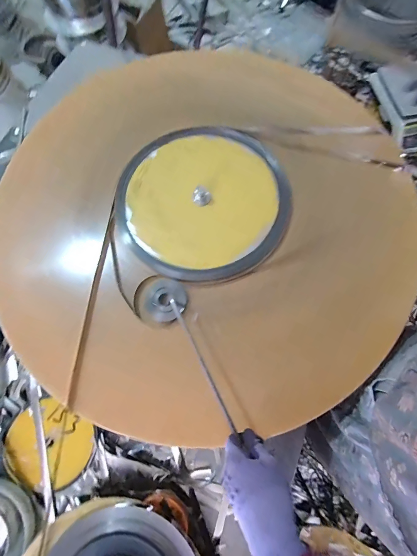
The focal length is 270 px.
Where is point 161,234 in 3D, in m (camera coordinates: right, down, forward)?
(-0.091, -0.087, 0.521)

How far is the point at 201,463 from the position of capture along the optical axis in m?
0.463

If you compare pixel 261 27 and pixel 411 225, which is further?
pixel 261 27

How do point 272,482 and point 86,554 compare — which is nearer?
point 272,482

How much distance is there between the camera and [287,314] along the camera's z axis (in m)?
0.503

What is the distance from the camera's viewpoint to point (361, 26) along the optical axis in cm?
95.9

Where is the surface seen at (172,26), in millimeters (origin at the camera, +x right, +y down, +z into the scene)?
(-256, -1791, 1814)

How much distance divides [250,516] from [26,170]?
73.6 centimetres

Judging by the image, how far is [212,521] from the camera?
0.453 metres

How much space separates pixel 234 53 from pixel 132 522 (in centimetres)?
89.9

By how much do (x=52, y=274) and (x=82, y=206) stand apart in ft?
0.603

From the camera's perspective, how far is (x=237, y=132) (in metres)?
0.543

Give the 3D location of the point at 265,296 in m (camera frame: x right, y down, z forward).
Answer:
(0.105, 0.033, 0.492)

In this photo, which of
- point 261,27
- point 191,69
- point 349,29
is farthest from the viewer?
point 261,27

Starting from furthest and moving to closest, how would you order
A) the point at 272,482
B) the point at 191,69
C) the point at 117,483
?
the point at 191,69, the point at 117,483, the point at 272,482

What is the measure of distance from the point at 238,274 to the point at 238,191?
169 mm

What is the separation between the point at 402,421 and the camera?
0.721 feet

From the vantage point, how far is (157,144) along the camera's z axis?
548 mm

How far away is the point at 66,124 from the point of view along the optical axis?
0.598 meters

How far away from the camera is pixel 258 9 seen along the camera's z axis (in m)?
1.705

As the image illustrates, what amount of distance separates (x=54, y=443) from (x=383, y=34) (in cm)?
158.0

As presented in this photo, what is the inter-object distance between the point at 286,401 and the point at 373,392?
137mm

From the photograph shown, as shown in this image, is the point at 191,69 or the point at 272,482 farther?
the point at 191,69
